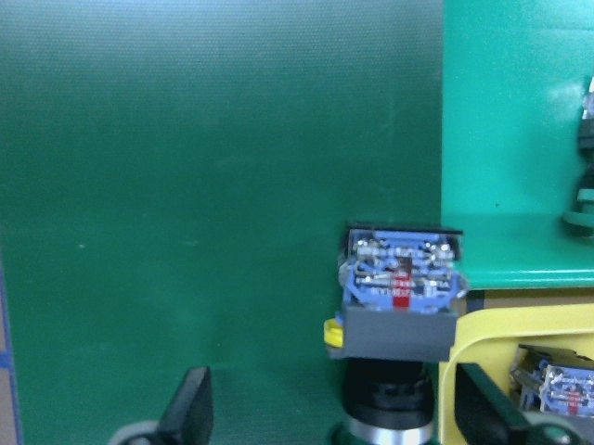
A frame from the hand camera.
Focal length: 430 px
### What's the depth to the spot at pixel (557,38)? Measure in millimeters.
216 millimeters

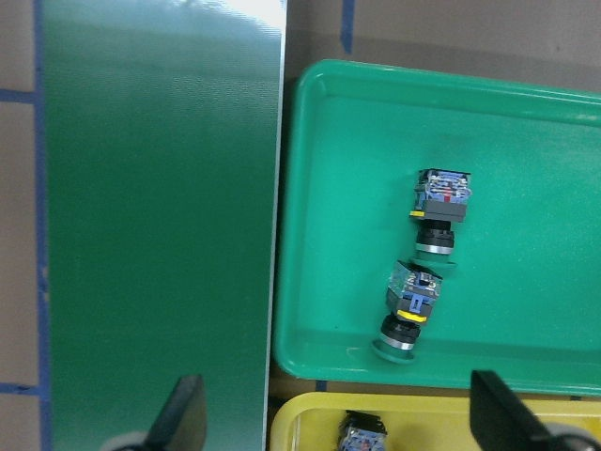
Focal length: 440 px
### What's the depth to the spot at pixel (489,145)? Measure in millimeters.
364 millimeters

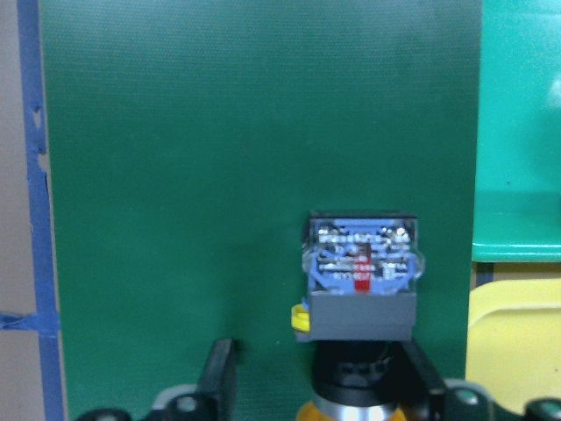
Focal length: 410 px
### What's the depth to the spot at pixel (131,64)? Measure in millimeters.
139 millimeters

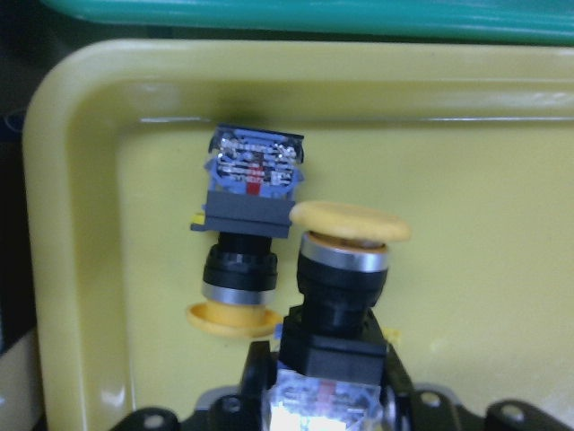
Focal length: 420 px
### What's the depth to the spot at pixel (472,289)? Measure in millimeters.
203 millimeters

